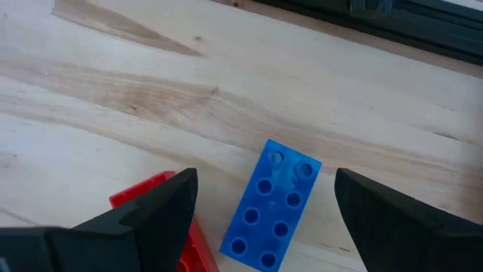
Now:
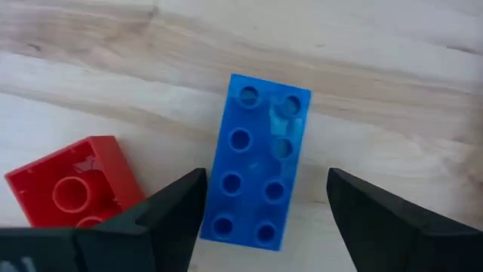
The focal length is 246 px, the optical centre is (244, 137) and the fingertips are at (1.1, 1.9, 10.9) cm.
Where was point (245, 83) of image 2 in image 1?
[276, 148]
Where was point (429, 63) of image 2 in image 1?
[419, 144]
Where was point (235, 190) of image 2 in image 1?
[253, 221]
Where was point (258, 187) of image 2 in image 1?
[270, 223]
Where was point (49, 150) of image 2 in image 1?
[137, 181]
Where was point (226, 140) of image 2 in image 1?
[254, 185]
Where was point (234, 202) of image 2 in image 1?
[250, 230]
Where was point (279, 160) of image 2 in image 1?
[289, 207]
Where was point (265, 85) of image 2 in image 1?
[290, 152]
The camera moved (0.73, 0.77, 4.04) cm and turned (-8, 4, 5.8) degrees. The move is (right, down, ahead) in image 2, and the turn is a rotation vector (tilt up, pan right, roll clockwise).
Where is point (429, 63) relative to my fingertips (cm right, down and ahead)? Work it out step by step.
In image 1: (419, 144)
Lens distortion: small
Without the rotation = (419, 144) rotated by (8, -4, -5.8) degrees = (394, 94)
Parallax in x = 394 - 429 = -35 px
Pixels from centre = 394 - 244 = 150 px
Depth = (focal length * move right - pixels from centre * move ahead) / parallax = (246 * 0.73 - 150 * 4.04) / (-35) = (179.58 - 606) / (-35) = -426.42 / (-35) = 12.2 cm
Right of the camera = (x - centre x) * depth / focal length = (429 - 244) * 12.2 / 246 = 9.2 cm
Down from the camera = (y - centre y) * depth / focal length = (63 - 137) * 12.2 / 246 = -3.7 cm
Offset = (right, down, depth) - fingertips = (9.2, -3.7, 12.2) - (1.1, 1.9, 10.9) = (8.1, -5.6, 1.3) cm
Would closing now pinch that exact spot? no
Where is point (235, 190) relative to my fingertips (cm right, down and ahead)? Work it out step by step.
In image 1: (253, 221)
Lens distortion: small
Without the rotation = (253, 221) rotated by (8, -4, -5.8) degrees = (242, 184)
Parallax in x = 242 - 235 = 7 px, too small to triangulate
Estimated depth ≈ 9.1 cm
Right of the camera = (x - centre x) * depth / focal length = (235 - 244) * 9.1 / 246 = -0.3 cm
Down from the camera = (y - centre y) * depth / focal length = (190 - 137) * 9.1 / 246 = 2.0 cm
Offset = (right, down, depth) - fingertips = (-0.3, 2.0, 9.1) - (1.1, 1.9, 10.9) = (-1.4, 0.1, -1.8) cm
Would closing now pinch that exact spot? yes
